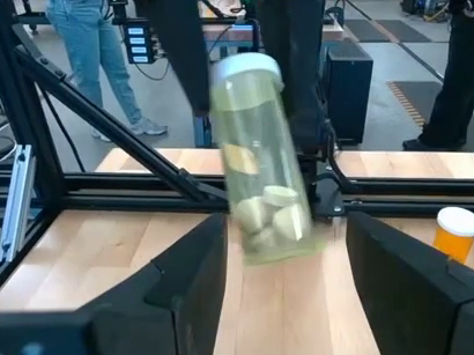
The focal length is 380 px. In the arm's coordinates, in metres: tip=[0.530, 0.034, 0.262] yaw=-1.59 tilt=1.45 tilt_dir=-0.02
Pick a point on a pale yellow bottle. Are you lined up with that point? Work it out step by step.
Pale yellow bottle: pixel (266, 191)
Spot straight below the gripper: (296, 228)
Error right in the image ≈ -0.009 m
Error up in the image ≈ 0.006 m
Image right, in the arm's axes = (cos(yaw), sin(yaw)) = (cos(-1.59), sin(-1.59)) = (-0.019, -1.000)
Image up, in the arm's axes = (-sin(yaw), cos(yaw)) = (1.000, -0.019)
Move = error right × image right + error up × image up = -0.009 × (-0.019, -1.000) + 0.006 × (1.000, -0.019) = (0.006, 0.009) m
New position = tip + move = (0.530, 0.034) + (0.006, 0.009) = (0.536, 0.043) m
Length of the move = √(0.006² + 0.009²) = 0.011 m
Lined up (within 0.02 m)? 0.011 < 0.02, so yes
